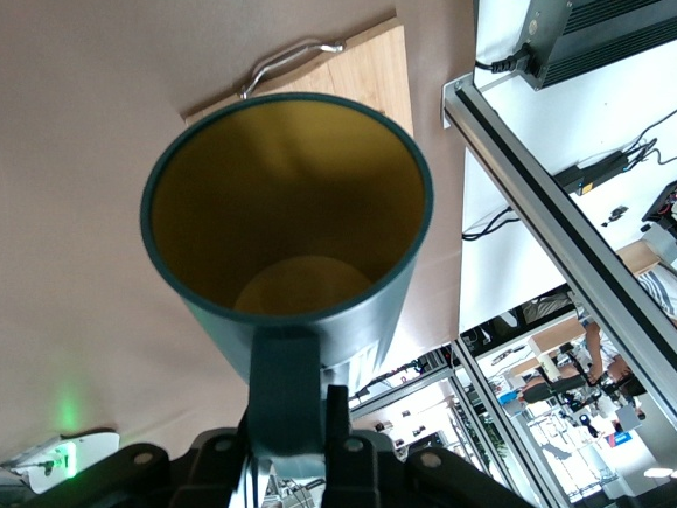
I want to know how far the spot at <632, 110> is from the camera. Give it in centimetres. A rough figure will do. About 82 centimetres
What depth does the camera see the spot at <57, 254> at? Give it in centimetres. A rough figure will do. About 54 centimetres
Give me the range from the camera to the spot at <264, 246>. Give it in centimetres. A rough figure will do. About 19 centimetres
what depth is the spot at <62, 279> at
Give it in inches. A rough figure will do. About 23 inches
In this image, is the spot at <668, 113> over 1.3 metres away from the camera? No
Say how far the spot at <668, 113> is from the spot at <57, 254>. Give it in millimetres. About 1076 millimetres
